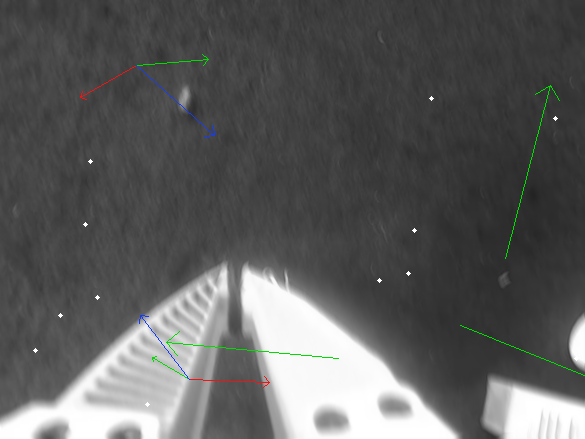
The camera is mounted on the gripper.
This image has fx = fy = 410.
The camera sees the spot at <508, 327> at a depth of 0.163 m.
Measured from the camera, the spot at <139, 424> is 0.068 m away.
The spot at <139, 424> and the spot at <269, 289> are 0.059 m apart.
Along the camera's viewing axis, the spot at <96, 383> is 0.082 m out.
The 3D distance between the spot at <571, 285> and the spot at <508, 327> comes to 0.030 m.
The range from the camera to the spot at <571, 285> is 0.163 m.
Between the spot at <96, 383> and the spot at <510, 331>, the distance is 0.149 m.
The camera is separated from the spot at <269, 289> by 0.123 m.
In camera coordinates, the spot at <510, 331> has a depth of 0.163 m.
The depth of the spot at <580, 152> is 0.174 m.
